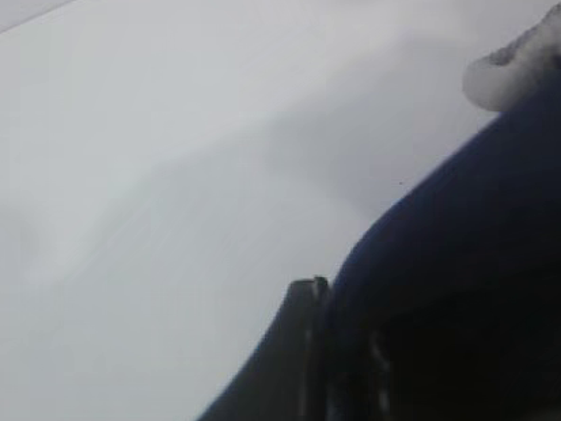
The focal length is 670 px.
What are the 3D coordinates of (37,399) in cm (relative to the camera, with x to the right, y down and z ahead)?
(-10.2, 8.0, 30.1)

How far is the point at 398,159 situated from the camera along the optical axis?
33.5 centimetres

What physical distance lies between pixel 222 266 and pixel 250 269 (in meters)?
0.01

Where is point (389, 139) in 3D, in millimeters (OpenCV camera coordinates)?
(56, -37, 342)

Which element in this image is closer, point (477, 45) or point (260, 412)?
point (260, 412)

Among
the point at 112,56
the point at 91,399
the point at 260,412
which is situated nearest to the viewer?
the point at 260,412

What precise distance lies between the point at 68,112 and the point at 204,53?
0.09 metres

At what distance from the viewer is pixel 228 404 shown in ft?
0.29

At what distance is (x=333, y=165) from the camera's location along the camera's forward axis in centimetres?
33.7

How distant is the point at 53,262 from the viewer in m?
0.34

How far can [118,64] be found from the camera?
407 mm

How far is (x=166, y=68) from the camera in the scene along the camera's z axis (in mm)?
397

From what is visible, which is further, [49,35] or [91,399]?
[49,35]

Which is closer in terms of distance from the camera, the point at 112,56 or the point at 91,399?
the point at 91,399

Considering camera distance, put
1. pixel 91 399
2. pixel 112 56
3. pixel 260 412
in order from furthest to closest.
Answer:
pixel 112 56 → pixel 91 399 → pixel 260 412

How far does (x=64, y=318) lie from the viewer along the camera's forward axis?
0.32m

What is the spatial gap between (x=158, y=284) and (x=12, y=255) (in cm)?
8.0

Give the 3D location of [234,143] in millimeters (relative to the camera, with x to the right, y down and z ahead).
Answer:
(-25, -36, 355)

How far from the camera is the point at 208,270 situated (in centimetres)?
31.7

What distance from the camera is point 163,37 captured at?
0.41 meters

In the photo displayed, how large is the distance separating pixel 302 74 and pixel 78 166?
13.2cm

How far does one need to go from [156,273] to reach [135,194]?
4.9cm

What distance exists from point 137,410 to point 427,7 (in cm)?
27.0
